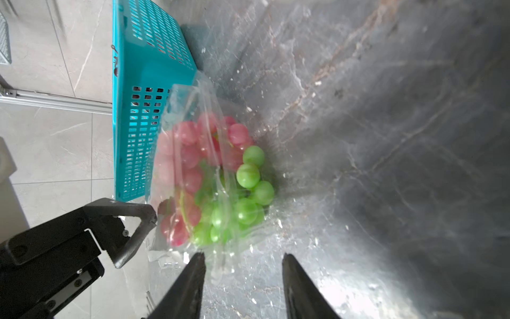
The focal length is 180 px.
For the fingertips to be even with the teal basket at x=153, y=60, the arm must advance 0.169 meters.
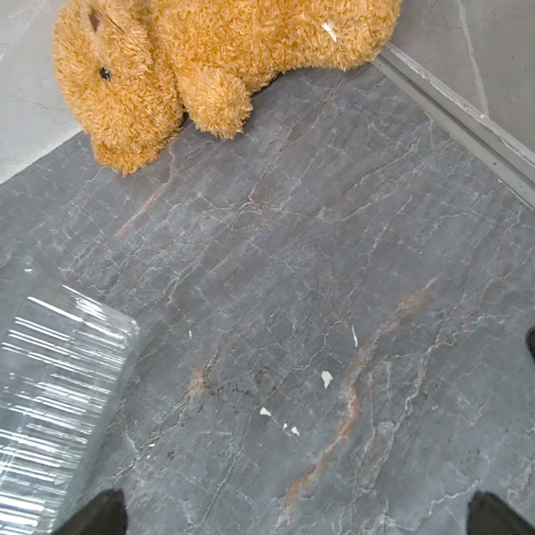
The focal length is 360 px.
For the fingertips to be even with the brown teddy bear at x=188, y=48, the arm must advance 0.304 meters.
